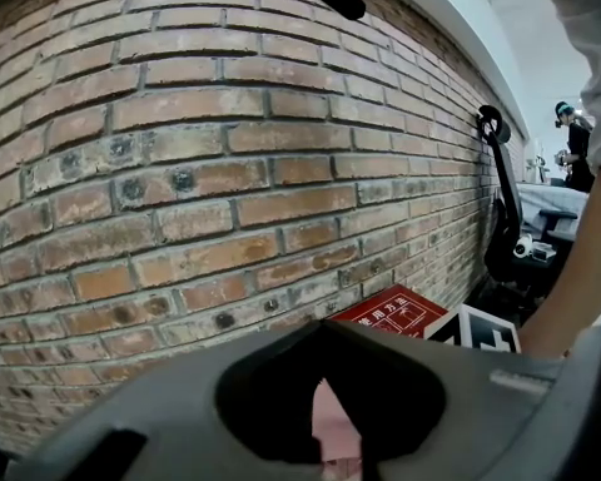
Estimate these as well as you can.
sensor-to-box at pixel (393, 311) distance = 14.7 inches
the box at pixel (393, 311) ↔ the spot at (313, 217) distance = 10.6 inches
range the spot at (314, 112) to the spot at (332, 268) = 12.2 inches
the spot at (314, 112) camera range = 11.8 inches
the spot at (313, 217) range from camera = 13.7 inches
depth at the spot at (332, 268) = 15.4 inches
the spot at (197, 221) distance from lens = 10.5 inches
